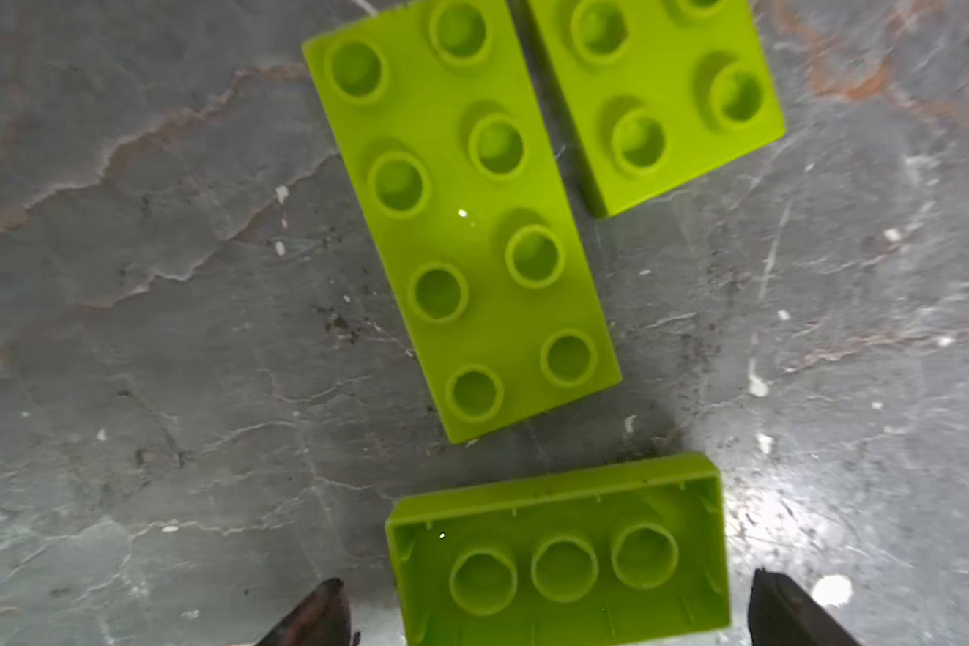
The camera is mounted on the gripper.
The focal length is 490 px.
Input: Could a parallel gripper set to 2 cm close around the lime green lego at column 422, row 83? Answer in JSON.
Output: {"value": false}
